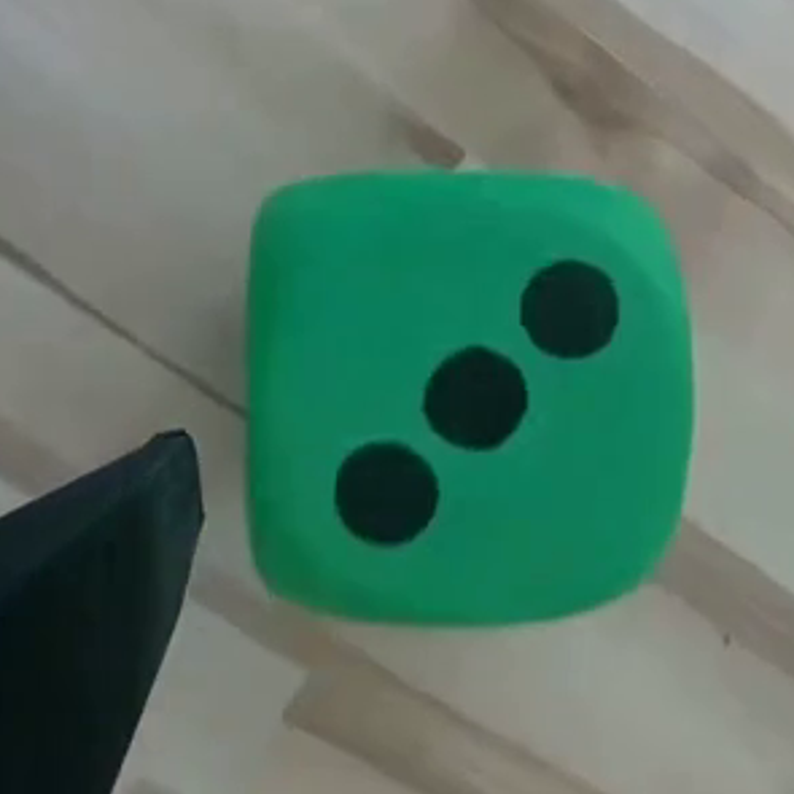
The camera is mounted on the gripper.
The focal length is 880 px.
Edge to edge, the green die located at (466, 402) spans 3 inches.
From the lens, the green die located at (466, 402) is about 6 inches away.
